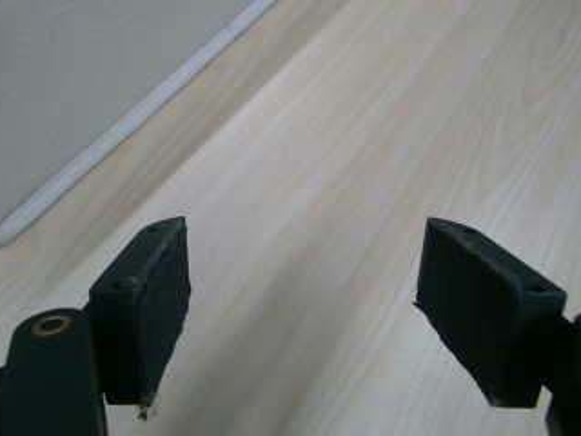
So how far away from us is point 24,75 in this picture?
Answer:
0.139 metres, roughly.
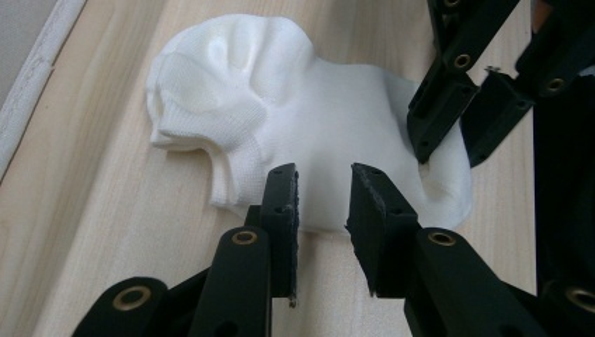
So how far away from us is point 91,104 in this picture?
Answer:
0.143 metres, roughly.
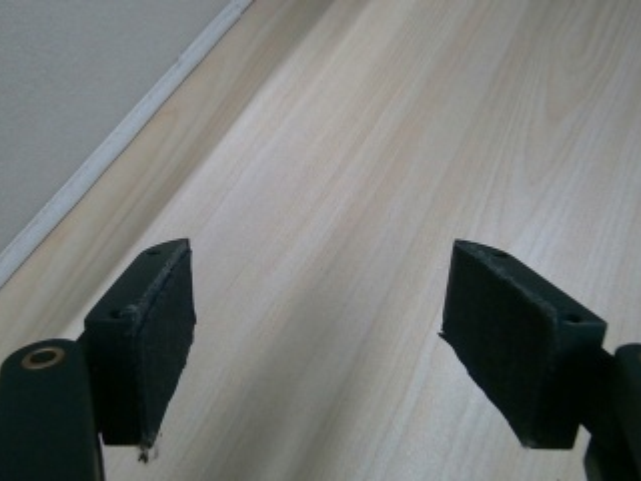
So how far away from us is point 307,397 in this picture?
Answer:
0.165 metres, roughly.
